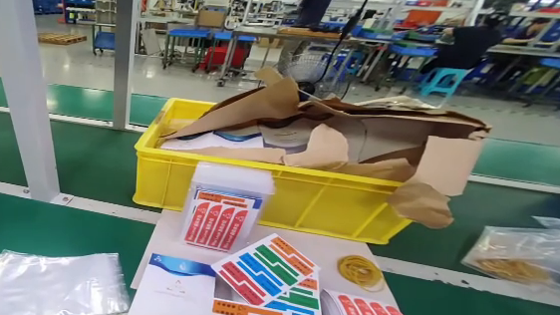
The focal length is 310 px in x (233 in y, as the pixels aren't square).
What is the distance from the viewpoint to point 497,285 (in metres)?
0.647

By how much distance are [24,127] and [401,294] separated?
0.646 meters

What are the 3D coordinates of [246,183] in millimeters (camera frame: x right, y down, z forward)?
(-47, 50, 482)

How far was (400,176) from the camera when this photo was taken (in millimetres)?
575

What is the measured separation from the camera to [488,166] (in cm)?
138.5

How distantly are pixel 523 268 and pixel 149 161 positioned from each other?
653 millimetres

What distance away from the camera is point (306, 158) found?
0.547 m

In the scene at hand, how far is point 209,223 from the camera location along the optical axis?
473mm

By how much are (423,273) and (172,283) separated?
1.359ft

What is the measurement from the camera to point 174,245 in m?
0.468

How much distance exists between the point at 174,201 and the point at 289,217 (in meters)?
0.207

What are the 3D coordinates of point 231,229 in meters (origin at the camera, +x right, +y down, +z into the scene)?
(-0.067, 0.145, 0.482)

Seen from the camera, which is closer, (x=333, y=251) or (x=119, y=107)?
(x=333, y=251)

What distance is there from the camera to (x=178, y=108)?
0.764m

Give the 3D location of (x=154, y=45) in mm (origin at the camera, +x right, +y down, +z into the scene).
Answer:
(-1939, -2446, 4978)

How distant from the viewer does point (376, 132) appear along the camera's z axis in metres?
0.682

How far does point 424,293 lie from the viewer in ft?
1.885

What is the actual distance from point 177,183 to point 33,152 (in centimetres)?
25.0

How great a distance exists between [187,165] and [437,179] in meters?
0.314
